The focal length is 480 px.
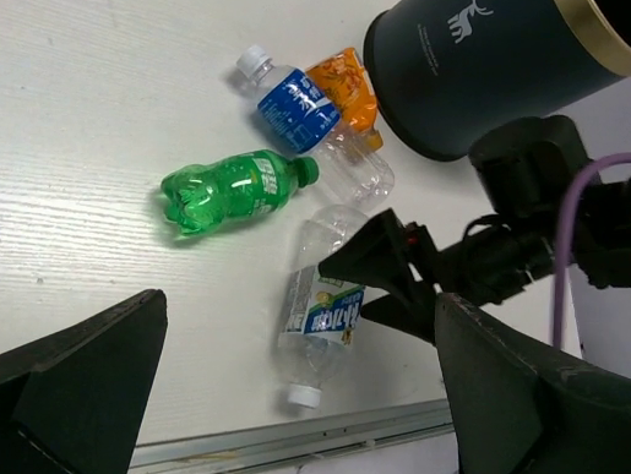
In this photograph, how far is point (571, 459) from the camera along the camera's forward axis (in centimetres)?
6.8

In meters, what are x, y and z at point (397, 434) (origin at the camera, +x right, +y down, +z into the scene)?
(0.091, 0.220, 0.529)

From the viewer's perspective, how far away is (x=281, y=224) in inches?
19.98

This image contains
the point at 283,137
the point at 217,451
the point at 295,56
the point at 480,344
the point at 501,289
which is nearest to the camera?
the point at 480,344

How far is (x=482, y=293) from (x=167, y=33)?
15.22 inches

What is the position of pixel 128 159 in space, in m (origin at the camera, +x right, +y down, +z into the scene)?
(-0.169, -0.069, 0.433)

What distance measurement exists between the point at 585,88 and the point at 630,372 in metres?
0.509

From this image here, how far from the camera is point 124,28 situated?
0.457 metres

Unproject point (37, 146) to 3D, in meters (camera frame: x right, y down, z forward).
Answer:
(-0.228, -0.074, 0.394)

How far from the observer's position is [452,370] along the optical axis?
0.417ft

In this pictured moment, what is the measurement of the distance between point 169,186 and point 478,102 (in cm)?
35.9

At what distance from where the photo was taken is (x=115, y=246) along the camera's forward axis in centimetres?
41.0

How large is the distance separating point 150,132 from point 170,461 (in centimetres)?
29.2

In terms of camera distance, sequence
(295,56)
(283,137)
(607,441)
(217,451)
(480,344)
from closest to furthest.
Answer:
(607,441)
(480,344)
(217,451)
(283,137)
(295,56)

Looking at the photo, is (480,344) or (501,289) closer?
(480,344)

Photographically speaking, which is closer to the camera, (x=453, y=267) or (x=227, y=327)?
(x=453, y=267)

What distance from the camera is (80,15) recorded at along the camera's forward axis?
43.6 centimetres

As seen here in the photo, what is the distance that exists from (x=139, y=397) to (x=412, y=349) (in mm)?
480

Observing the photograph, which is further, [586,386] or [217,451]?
[217,451]

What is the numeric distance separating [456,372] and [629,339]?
2.662ft

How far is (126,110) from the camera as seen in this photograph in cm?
44.2

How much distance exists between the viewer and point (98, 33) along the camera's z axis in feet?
1.450

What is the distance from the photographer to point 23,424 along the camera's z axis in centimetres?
7.8
